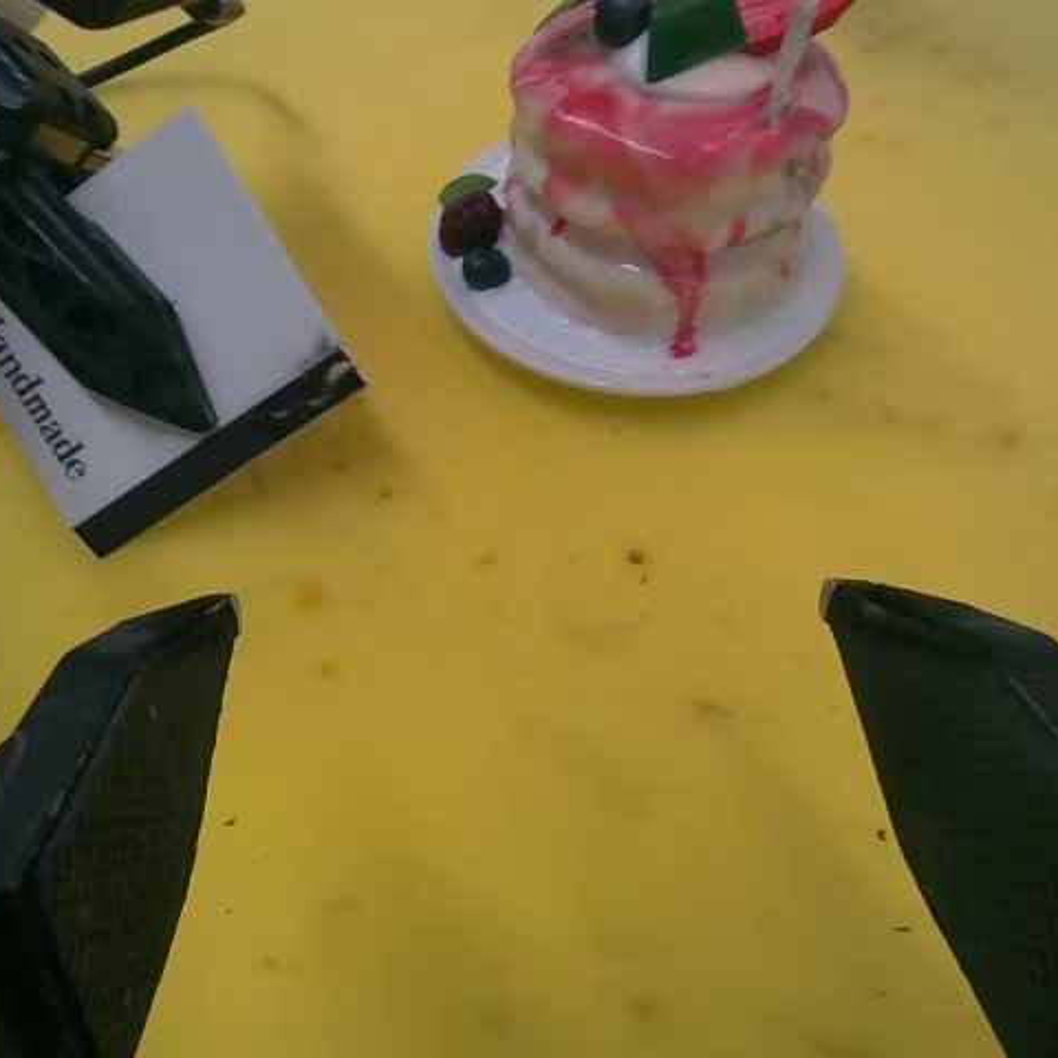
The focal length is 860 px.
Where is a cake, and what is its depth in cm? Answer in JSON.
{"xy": [655, 199], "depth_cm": 20.0}
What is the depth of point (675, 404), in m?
0.236
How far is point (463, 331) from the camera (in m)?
0.252
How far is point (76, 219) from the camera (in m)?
0.193
